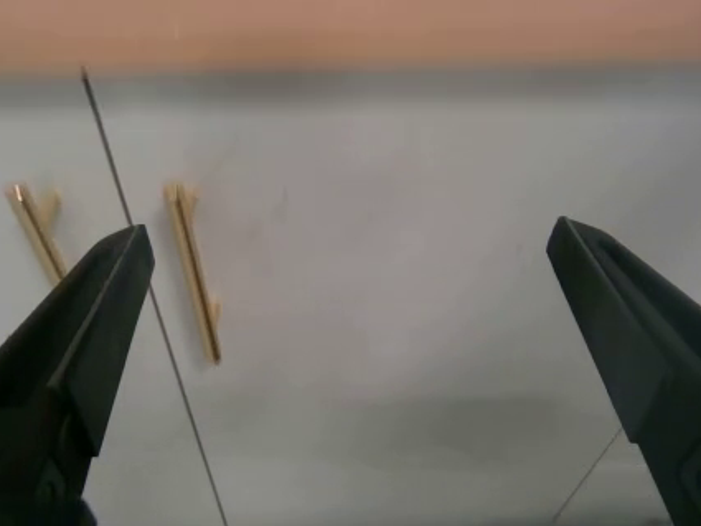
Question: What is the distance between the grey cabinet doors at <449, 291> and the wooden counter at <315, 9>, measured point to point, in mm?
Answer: approx. 209mm

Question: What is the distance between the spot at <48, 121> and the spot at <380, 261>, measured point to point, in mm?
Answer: approx. 202mm

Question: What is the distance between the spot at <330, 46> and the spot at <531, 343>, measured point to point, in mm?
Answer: approx. 282mm

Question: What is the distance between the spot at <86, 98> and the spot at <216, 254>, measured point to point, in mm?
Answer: approx. 118mm

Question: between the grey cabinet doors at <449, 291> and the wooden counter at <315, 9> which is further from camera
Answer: the grey cabinet doors

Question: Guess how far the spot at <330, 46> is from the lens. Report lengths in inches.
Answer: approx. 9.4in

